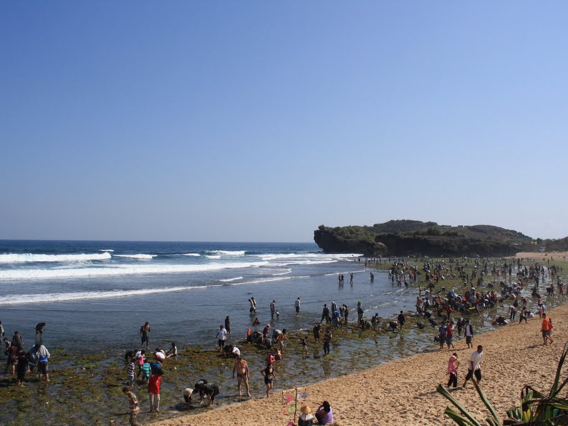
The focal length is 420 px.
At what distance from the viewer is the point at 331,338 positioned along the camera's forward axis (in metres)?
21.3

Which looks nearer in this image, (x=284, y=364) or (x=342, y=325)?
(x=284, y=364)

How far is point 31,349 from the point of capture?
14.5 m

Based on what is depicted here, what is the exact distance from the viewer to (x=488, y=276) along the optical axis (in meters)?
51.4

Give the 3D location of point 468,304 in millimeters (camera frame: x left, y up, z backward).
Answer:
(-12683, -6306, -28975)

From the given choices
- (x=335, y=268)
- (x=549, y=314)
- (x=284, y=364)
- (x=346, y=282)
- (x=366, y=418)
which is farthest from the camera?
(x=335, y=268)

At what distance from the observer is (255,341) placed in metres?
19.7

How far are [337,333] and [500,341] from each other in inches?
304

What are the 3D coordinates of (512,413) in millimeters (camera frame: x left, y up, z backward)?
(-1937, -1701, -3590)

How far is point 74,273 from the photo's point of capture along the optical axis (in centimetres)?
4609

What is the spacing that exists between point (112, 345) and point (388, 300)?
74.0 ft

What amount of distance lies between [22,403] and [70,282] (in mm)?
30932

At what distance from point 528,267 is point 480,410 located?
59389 millimetres

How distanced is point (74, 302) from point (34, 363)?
1572 centimetres

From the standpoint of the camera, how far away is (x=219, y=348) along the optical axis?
730 inches

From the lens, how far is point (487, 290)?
129ft

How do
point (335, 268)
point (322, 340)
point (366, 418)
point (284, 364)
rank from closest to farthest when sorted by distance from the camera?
point (366, 418) < point (284, 364) < point (322, 340) < point (335, 268)

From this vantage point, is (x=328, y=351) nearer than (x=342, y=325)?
Yes

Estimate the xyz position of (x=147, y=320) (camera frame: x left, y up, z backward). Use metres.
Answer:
(8.01, -6.28, -24.06)

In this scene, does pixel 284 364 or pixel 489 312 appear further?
pixel 489 312

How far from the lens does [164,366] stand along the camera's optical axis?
15.8 metres

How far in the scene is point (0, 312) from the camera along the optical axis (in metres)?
24.8

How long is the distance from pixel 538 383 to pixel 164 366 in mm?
13028
